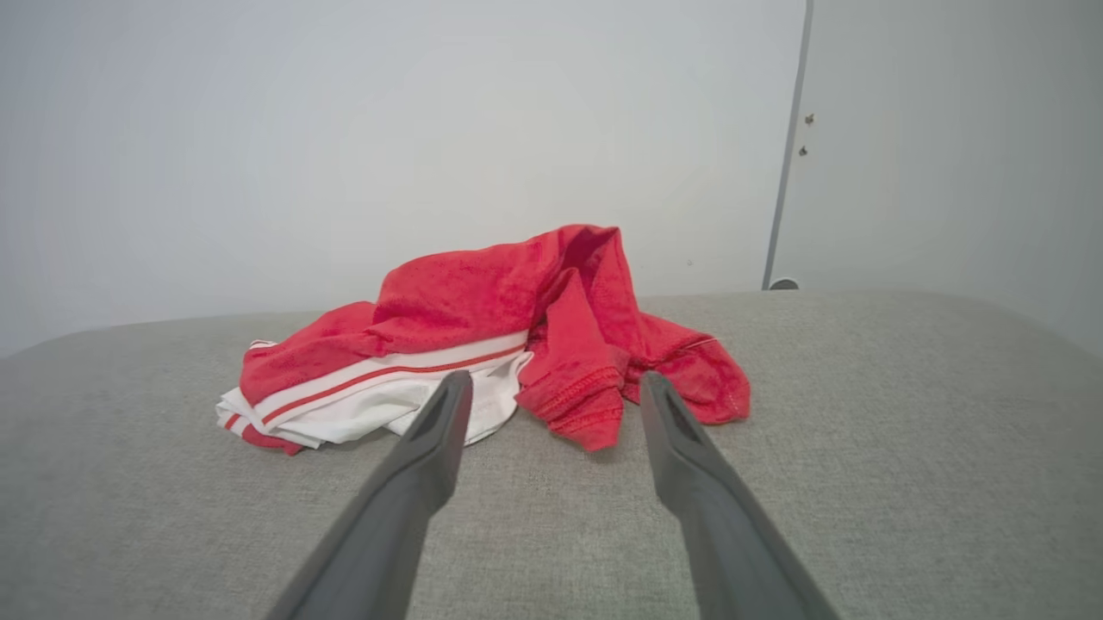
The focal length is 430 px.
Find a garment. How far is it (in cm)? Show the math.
Location: (534, 295)
Endpoints: (252, 408), (664, 320)
Size in pixels = √((664 − 252)² + (408 − 320)²) = 421 px
Actual size ≈ 24.1 cm
Depth = focal length × actual size / size in pixels = 430 × 24.1 / 421 = 24.6 cm
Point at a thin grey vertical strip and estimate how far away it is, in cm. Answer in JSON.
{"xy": [794, 114], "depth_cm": 48.8}
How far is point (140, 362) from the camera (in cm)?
38.0
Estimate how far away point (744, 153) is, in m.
0.495
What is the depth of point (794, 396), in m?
0.250
